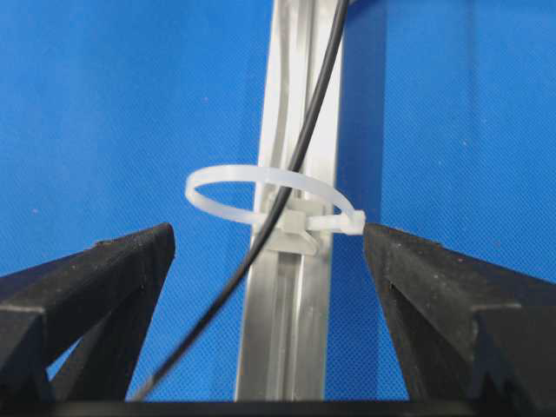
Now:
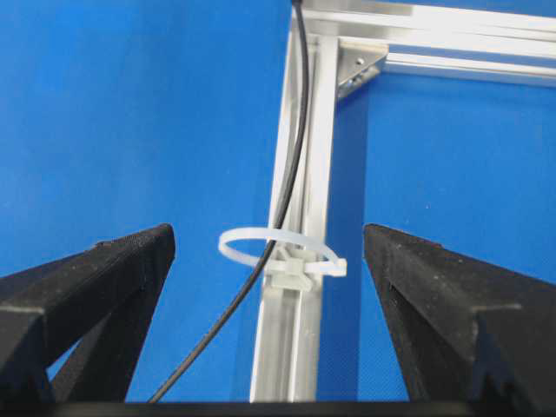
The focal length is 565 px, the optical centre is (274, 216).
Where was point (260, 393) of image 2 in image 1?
[247, 392]
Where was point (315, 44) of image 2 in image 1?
out of view
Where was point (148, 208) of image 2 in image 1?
[103, 148]
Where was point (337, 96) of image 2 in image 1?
[347, 3]
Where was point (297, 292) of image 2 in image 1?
[297, 256]
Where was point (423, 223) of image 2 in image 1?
[460, 164]
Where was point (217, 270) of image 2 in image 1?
[193, 227]
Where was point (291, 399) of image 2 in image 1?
[291, 396]
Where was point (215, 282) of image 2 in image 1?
[191, 243]
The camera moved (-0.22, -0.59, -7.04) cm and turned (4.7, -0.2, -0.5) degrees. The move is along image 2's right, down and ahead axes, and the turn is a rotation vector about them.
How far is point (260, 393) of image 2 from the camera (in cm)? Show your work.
Match in image 1: (247, 392)
Lens distortion: small
Corrected for the turn = (247, 392) rotated by (-4.7, 0.2, 0.5) degrees = (246, 444)
Disparity in y = 444 - 393 = 51 px
Pixels from centre = 444 - 216 = 228 px
Depth = (focal length * move down - pixels from centre * move ahead) / disparity = (565 * (-0.59) - 228 * (-7.04)) / 51 = (-333.35 - (-1605.12)) / 51 = 1271.77 / 51 = 24.9 cm
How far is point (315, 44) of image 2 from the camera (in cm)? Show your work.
Match in image 1: out of view, so can't triangulate
Estimated depth: about 33.7 cm
